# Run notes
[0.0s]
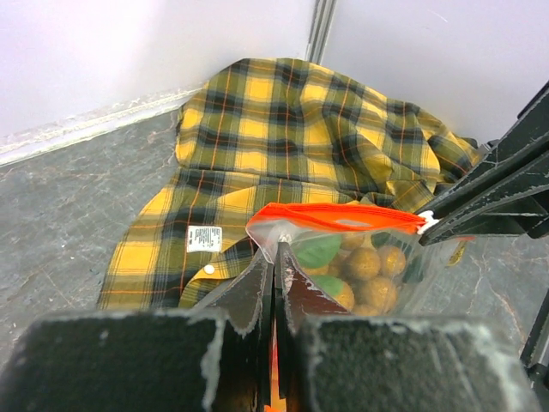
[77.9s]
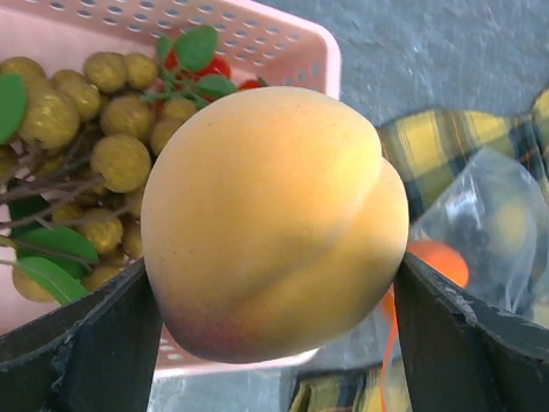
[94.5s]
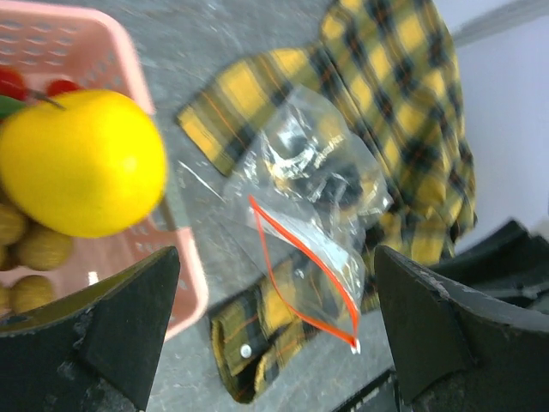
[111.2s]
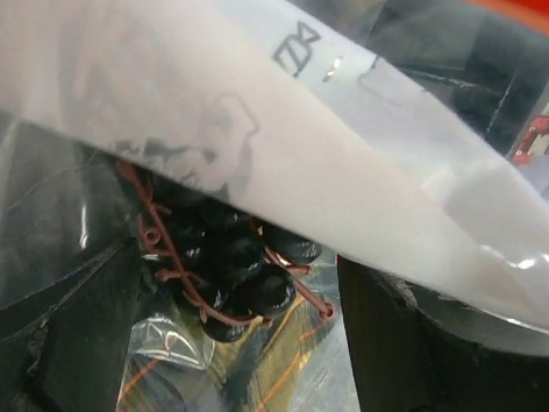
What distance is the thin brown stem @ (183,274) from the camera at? 14.8 centimeters.
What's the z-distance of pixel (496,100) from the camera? 16.3 centimeters.
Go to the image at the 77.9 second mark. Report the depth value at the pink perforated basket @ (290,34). 28.4 centimeters.
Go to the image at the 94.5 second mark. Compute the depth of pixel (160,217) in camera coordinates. 23.3 centimeters.
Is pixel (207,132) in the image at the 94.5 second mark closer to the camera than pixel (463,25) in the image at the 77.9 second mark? Yes.
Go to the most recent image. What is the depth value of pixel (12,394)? 6.5 centimeters.
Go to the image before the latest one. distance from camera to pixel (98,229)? 17.4 centimeters.
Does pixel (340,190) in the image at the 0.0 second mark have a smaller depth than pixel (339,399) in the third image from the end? No.
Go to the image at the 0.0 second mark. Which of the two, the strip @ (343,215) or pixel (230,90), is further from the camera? Pixel (230,90).
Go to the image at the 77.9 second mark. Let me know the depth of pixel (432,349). 10.7 centimeters.
